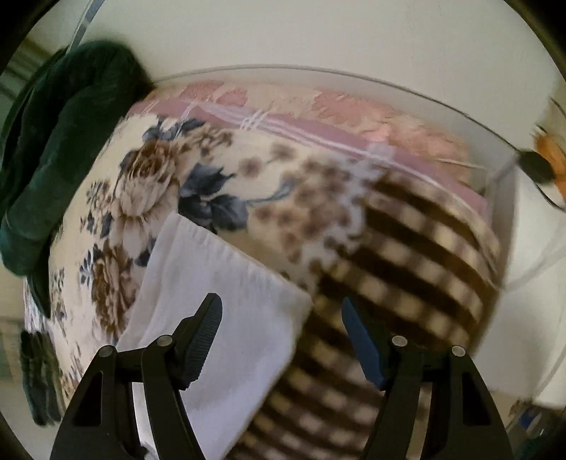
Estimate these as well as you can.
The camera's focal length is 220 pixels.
How far does the camera sit from the point at column 453, row 326, in cm? Reply in plain English. -> Seen from the camera, the point at column 453, row 326 lies at a depth of 16.1 cm.
Check the photo: how much farther is the point at column 234, row 154 than the point at column 220, row 346, in cm? Reply in plain English. -> In this image, the point at column 234, row 154 is behind the point at column 220, row 346 by roughly 7.0 cm.
What's the range from the camera to the point at column 408, row 273, in cm? Reply in plain English. -> Along the camera's viewing axis, the point at column 408, row 273 is 19.2 cm out.
Give the depth of the point at column 433, row 335 relative to the camera. Report lengths in cm. Reply in plain English. -> The scene depth at the point at column 433, row 335 is 16.7 cm.
